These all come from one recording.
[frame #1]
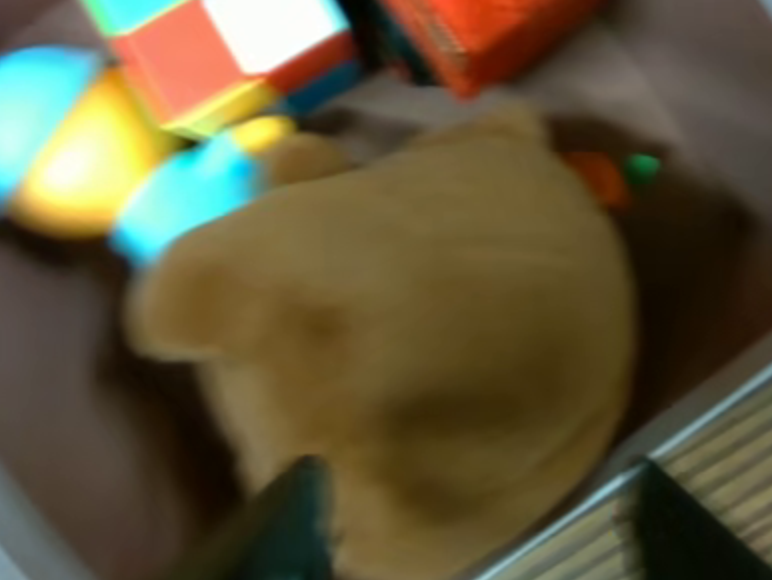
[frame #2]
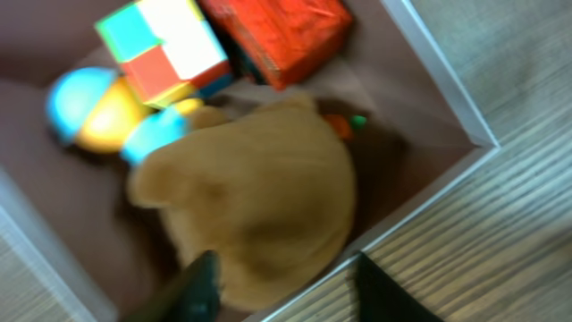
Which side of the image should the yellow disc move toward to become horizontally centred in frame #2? Right
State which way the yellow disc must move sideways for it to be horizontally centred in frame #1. Right
